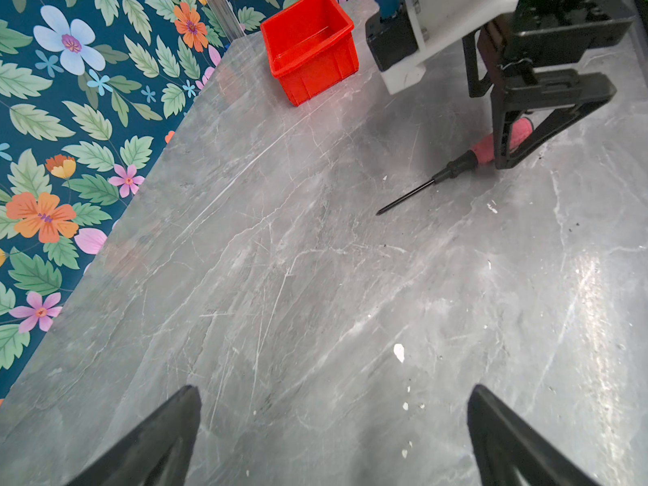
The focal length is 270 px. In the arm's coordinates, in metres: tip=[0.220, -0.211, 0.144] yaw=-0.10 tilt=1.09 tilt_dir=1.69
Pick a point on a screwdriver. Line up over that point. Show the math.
Screwdriver: at (478, 154)
Going straight down, the gripper lands at: (412, 415)
Error right in the image ≈ 0.097 m
Error up in the image ≈ 0.203 m
Image right, in the arm's axes = (cos(yaw), sin(yaw)) = (cos(-0.10), sin(-0.10)) = (0.995, -0.100)
Image up, in the arm's axes = (-sin(yaw), cos(yaw)) = (0.100, 0.995)
Move = error right × image right + error up × image up = 0.097 × (0.995, -0.100) + 0.203 × (0.100, 0.995) = (0.117, 0.192) m
Target = tip + move = (0.220, -0.211) + (0.117, 0.192) = (0.337, -0.019) m
Length of the move = √(0.117² + 0.192²) = 0.225 m
Already lined up (within 0.02 m)? 0.225 ≥ 0.02, so no
